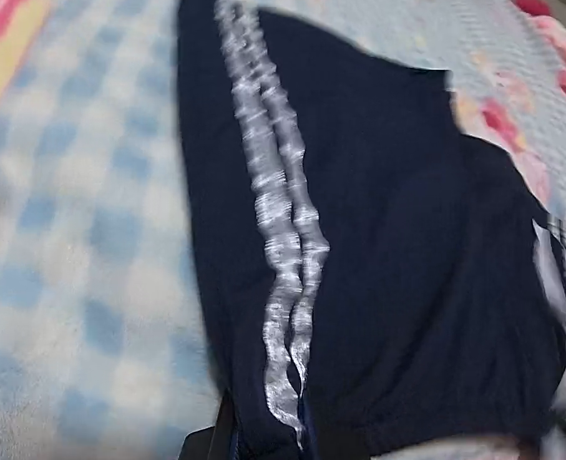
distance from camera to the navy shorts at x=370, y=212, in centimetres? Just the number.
17.3
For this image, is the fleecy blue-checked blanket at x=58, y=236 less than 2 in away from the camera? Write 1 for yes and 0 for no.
0
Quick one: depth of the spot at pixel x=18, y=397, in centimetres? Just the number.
7.7
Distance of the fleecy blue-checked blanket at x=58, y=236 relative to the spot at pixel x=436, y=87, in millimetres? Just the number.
304
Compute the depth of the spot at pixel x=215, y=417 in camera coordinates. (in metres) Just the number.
0.101
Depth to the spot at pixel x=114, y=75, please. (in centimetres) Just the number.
14.9
